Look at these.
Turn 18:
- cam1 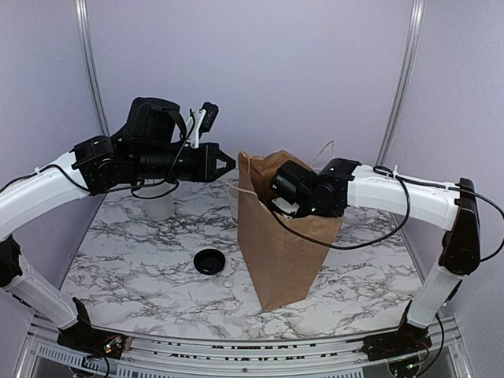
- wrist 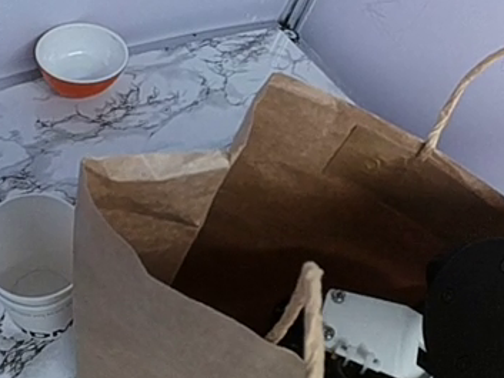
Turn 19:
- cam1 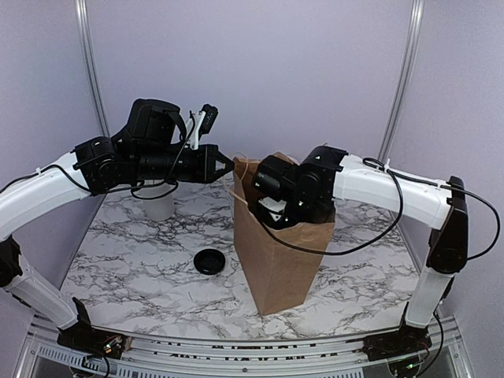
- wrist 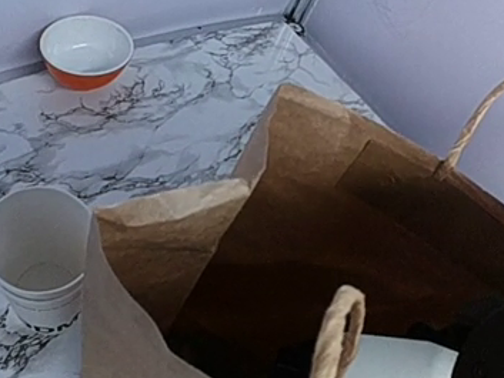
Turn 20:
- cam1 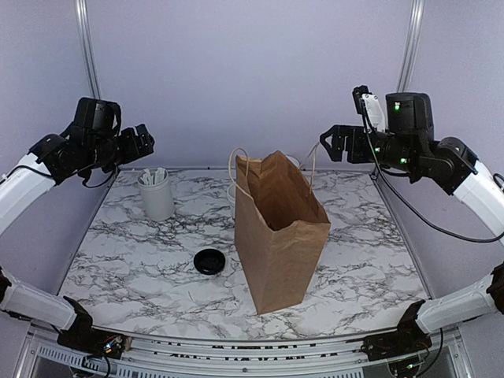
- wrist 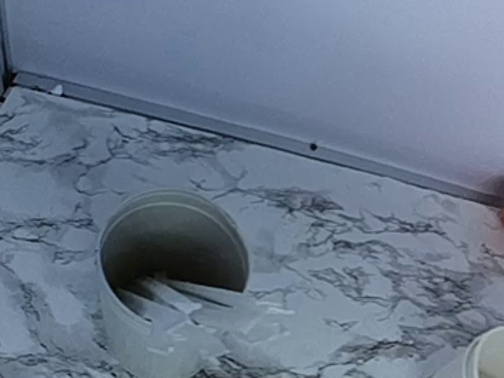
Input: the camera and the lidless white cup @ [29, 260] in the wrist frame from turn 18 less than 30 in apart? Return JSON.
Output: {"value": true}
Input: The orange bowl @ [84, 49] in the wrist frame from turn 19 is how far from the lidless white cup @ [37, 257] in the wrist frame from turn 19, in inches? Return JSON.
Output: {"value_in": 12.3}
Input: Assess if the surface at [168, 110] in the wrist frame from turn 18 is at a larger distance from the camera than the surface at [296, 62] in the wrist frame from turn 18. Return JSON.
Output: {"value": false}
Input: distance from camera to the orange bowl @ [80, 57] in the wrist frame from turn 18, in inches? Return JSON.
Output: {"value_in": 23.3}
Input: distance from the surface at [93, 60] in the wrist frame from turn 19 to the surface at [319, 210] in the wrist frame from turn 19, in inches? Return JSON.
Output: {"value_in": 17.6}
